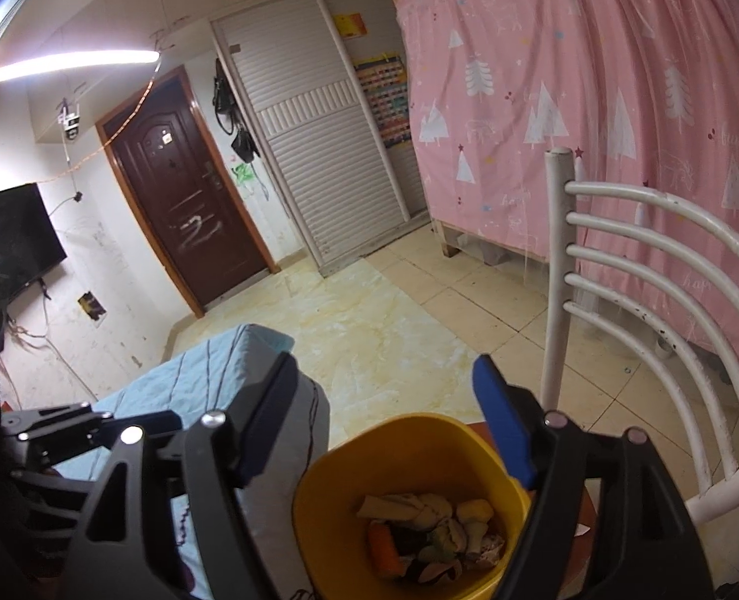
Input: Is it the point at (237, 243) or the trash located at (429, 528) that's farther from the camera?
Output: the point at (237, 243)
Input: camera to the point at (272, 506) distance pls
Output: 0.21 m
Input: So which is further, the dark door located at (181, 196) or the point at (499, 231)?
Output: the dark door located at (181, 196)
Input: Please tell me the depth of the point at (414, 111) as seen from the camera.
Output: 1.33 m
Input: Report the depth difference of the point at (221, 212) with respect to the point at (415, 519).
Output: 1.94 m
Input: If I'm looking through this camera, how far away is the point at (361, 172)?
Output: 1.93 m
Input: Work out how far the dark door located at (181, 196) is from the trash located at (429, 528).
Output: 2.68 m
